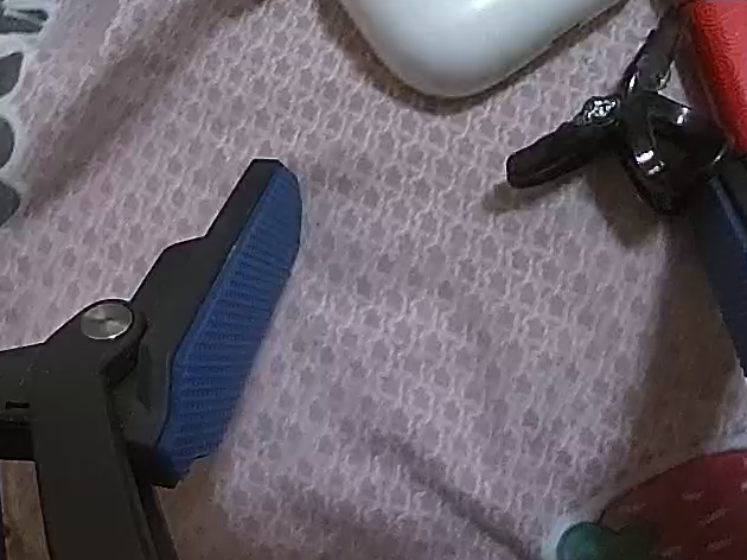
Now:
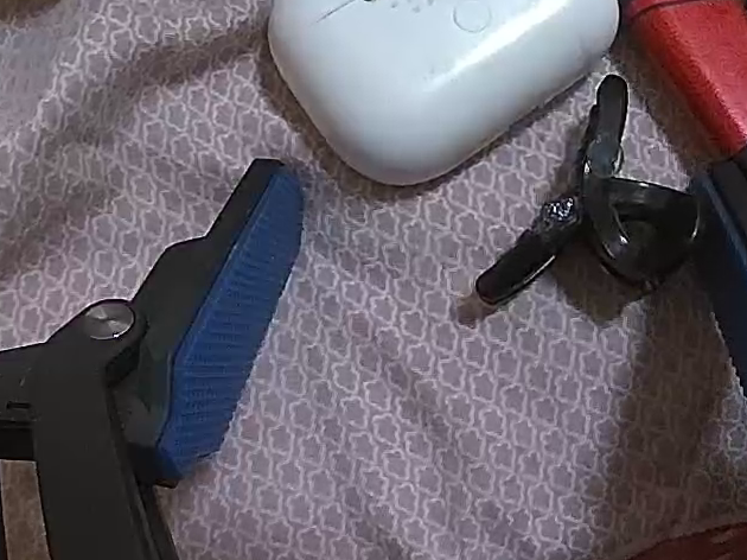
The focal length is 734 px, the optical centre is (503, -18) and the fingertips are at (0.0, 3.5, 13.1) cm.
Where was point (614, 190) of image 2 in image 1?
[654, 105]
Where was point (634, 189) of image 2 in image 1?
[673, 109]
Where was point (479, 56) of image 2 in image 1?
out of view
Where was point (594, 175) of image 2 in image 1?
[637, 88]
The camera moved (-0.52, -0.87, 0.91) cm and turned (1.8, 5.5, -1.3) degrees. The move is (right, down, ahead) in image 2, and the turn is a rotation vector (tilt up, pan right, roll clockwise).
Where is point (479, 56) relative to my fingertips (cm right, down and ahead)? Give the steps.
Same point in image 1: out of view, so can't triangulate
Depth ~ 11.9 cm
Right of the camera = (x - centre x) * depth / focal length = (479 - 503) * 11.9 / 734 = -0.4 cm
Down from the camera = (y - centre y) * depth / focal length = (56 - (-18)) * 11.9 / 734 = 1.2 cm
Offset = (right, down, depth) - fingertips = (-0.4, 1.2, 11.9) - (0.0, 3.5, 13.1) = (-0.4, -2.3, -1.2) cm
Between the fingers? no
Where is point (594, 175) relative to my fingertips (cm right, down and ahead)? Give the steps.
Same point in image 1: (637, 88)
Lens distortion: small
Without the rotation = (637, 88) rotated by (-1.8, -5.5, 1.3) degrees = (563, 112)
Shift in y = 112 - 175 = -63 px
Pixels from centre = 112 - (-18) = 130 px
Depth = (focal length * move down - pixels from centre * move ahead) / shift = (734 * (-0.87) - 130 * 0.91) / (-63) = (-638.58 - 118.3) / (-63) = -756.88 / (-63) = 12.0 cm
Right of the camera = (x - centre x) * depth / focal length = (594 - 503) * 12.0 / 734 = 1.5 cm
Down from the camera = (y - centre y) * depth / focal length = (175 - (-18)) * 12.0 / 734 = 3.2 cm
Offset = (right, down, depth) - fingertips = (1.5, 3.2, 12.0) - (0.0, 3.5, 13.1) = (1.5, -0.3, -1.1) cm
Between the fingers? yes
